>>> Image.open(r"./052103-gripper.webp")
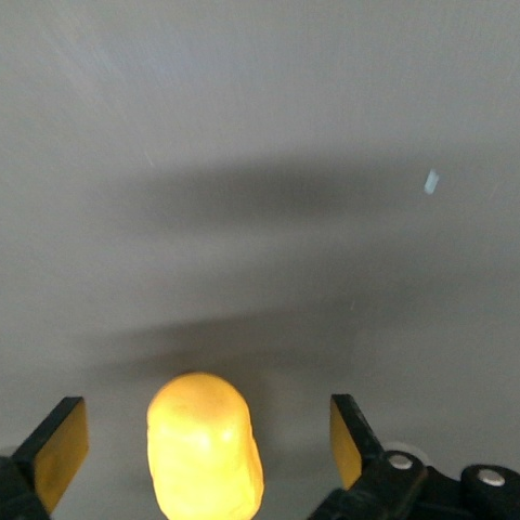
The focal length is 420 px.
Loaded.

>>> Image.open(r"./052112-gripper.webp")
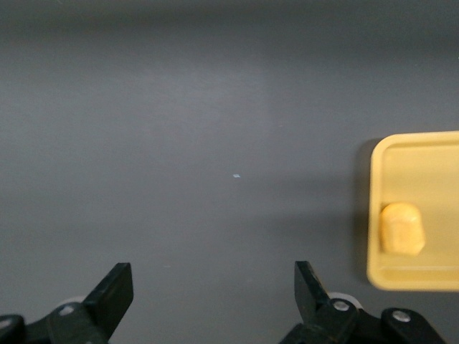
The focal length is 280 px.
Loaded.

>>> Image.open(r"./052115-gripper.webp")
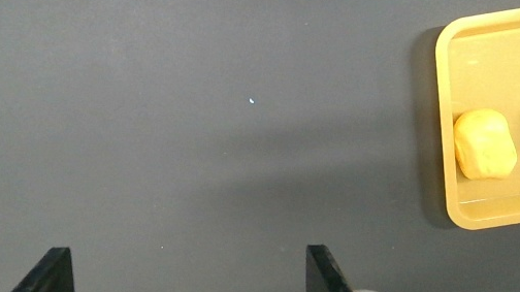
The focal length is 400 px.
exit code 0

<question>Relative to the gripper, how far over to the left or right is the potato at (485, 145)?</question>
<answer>0.325m to the right.</answer>
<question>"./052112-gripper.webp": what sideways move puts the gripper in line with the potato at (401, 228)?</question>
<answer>0.277m to the right.</answer>
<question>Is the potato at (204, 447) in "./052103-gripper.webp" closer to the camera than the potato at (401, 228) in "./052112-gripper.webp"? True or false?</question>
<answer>True.</answer>
